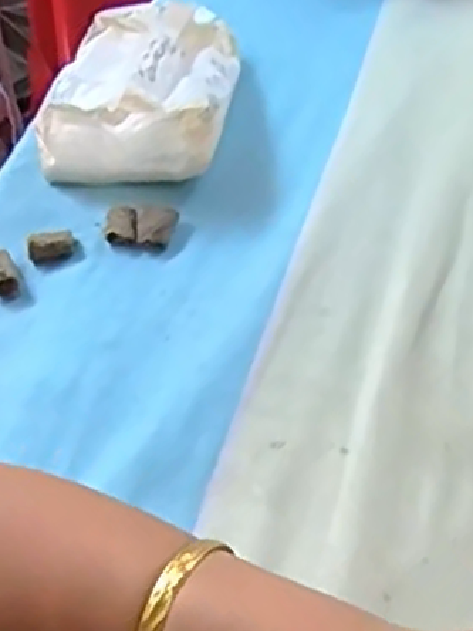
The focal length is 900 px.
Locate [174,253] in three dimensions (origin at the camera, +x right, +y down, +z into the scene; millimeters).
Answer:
(-34, -33, 495)

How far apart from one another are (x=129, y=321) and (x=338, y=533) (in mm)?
158

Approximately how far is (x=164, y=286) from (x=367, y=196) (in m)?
0.130

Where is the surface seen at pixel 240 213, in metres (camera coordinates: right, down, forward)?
(0.003, -0.057, 0.512)

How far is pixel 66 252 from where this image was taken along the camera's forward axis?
499 millimetres

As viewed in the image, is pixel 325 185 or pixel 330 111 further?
pixel 330 111

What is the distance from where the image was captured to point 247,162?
21.34 inches

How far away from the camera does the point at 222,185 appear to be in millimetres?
529

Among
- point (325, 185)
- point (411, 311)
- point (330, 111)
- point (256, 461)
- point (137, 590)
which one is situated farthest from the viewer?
point (330, 111)

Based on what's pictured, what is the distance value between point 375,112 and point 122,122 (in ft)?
0.534

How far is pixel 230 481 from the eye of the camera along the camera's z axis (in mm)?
397

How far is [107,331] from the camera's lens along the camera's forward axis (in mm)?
458

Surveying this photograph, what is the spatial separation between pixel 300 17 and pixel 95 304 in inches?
11.70

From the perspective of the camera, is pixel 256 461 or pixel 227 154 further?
pixel 227 154

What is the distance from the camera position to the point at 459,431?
0.410m

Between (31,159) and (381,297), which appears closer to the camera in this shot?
(381,297)

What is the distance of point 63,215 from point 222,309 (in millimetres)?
121

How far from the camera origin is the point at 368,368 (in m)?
0.437

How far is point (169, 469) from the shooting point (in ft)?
1.325

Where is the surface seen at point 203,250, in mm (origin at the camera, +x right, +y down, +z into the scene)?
(-17, -35, 496)

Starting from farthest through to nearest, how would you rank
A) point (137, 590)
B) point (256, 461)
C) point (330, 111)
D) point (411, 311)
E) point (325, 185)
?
point (330, 111) → point (325, 185) → point (411, 311) → point (256, 461) → point (137, 590)

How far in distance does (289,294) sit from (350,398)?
7.0cm

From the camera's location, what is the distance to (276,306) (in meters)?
0.462
